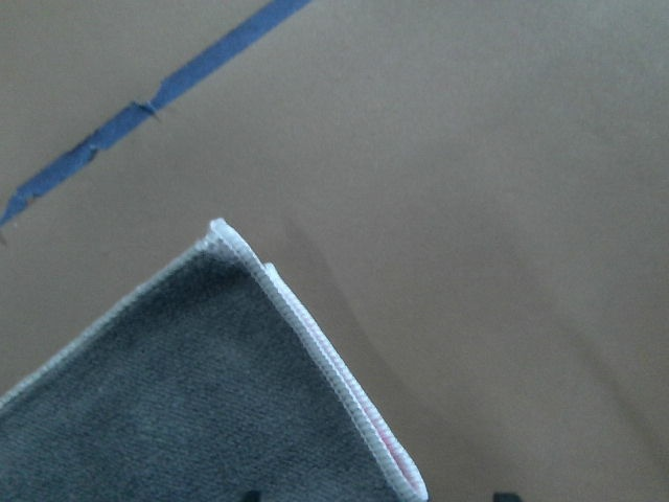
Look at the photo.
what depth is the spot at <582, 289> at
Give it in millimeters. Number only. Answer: 181
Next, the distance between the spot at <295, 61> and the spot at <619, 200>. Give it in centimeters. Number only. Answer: 13.7
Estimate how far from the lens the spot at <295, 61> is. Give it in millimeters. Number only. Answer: 198
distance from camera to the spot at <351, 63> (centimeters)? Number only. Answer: 19.5
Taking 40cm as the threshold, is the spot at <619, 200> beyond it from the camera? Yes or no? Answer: no
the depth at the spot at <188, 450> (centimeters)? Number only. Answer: 19.4
